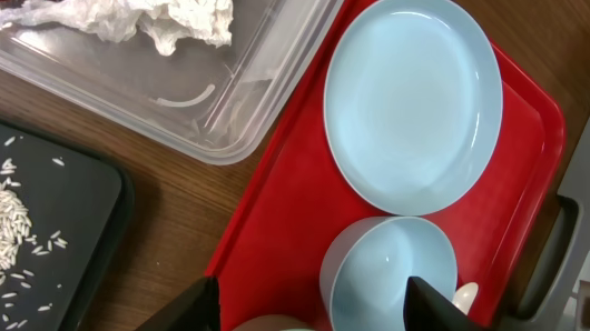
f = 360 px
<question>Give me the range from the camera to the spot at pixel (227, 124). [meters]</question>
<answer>roughly 0.26 meters</answer>
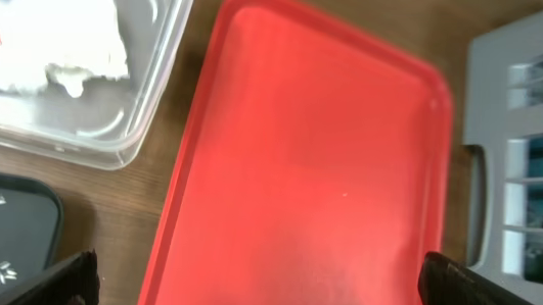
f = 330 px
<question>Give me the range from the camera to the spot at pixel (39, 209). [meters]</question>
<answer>roughly 0.24 meters</answer>
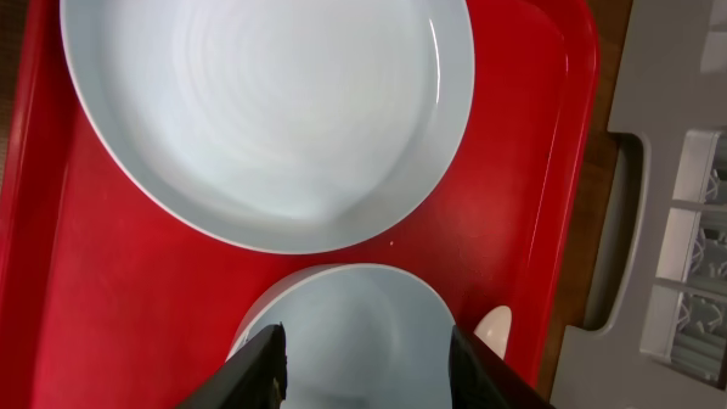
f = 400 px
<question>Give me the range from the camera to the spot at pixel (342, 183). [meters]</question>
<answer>roughly 0.21 meters</answer>
